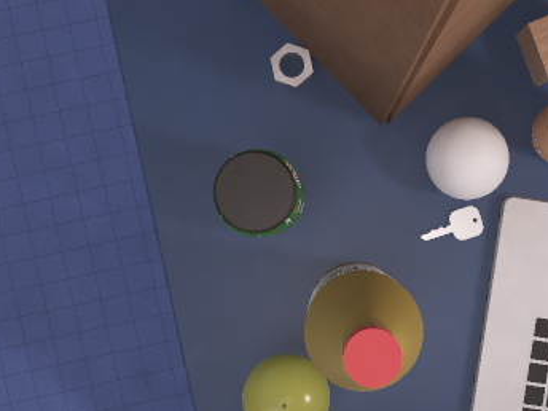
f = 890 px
How far into the scene is the key at [461, 225], counting from the camera? Give it in m. Answer: 0.741m
As seen in the photo, which lies farther from the camera: the point at [64, 77] or the point at [524, 313]? Answer: the point at [64, 77]
Range to the ball at [467, 158]? Give it in m. Answer: 0.679m
Please compute the straight-line distance between the point at [211, 338] and the ball at [467, 158]. Give it in m. Answer: 0.261m
